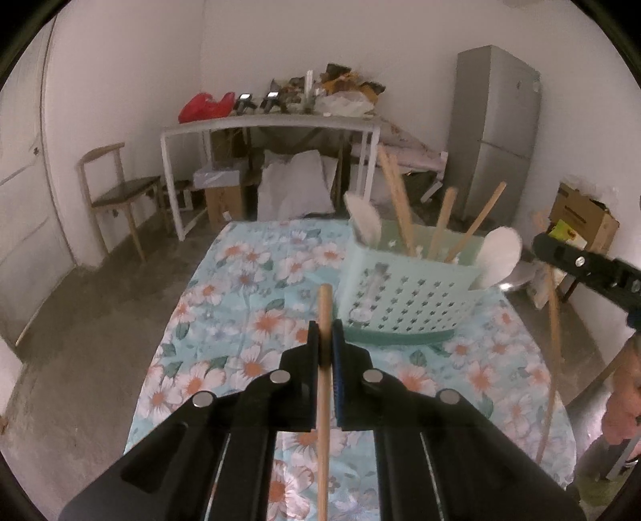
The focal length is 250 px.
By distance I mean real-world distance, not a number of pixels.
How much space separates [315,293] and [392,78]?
226.3 cm

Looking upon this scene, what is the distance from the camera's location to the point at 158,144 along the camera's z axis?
4.919 feet

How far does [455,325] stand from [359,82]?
2.105m

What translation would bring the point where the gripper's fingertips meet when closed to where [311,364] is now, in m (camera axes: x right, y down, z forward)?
(-0.003, 0.004, -0.035)

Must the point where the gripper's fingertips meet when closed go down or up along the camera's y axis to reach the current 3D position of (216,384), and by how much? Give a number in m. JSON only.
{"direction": "down", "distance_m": 0.089}

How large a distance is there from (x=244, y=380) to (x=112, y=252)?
169.1cm

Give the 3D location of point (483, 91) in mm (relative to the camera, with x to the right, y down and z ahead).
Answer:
(1272, -1392, 1205)

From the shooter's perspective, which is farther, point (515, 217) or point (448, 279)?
point (515, 217)

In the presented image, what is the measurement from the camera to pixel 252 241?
1.529 ft

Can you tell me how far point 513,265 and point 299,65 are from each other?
2316 mm

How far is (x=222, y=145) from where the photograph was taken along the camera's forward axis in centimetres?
164.6

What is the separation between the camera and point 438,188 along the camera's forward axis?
2017mm

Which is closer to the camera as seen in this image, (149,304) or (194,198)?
(149,304)

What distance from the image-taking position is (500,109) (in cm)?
120.5

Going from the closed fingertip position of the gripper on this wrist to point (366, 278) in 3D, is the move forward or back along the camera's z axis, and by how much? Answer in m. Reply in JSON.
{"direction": "forward", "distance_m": 0.110}

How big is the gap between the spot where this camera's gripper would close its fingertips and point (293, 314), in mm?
198

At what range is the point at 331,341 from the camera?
112mm

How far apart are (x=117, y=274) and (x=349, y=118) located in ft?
4.926

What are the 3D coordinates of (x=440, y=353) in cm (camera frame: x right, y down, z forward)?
(16.1, 11.2, 28.9)

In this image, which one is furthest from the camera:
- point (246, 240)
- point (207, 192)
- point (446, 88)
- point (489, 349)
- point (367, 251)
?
point (446, 88)

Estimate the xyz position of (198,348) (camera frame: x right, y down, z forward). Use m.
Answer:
(-0.154, 0.099, 0.271)

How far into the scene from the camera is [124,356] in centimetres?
70.9

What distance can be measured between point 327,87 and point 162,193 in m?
1.272

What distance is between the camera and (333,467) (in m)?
0.175

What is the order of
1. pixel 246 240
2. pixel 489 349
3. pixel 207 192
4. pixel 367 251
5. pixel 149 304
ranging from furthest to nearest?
pixel 207 192 → pixel 149 304 → pixel 246 240 → pixel 489 349 → pixel 367 251

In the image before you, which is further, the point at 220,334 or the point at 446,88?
the point at 446,88

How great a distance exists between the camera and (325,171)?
1621 mm
